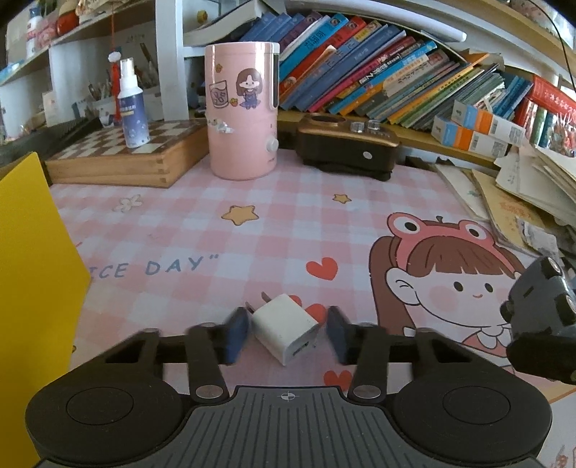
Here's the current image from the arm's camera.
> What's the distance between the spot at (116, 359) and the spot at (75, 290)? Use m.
0.136 meters
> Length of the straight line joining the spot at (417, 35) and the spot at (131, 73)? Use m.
0.432 meters
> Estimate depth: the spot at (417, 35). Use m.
0.304 meters
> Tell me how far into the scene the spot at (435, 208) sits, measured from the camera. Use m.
0.285 meters
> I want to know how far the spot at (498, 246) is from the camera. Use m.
0.237 meters
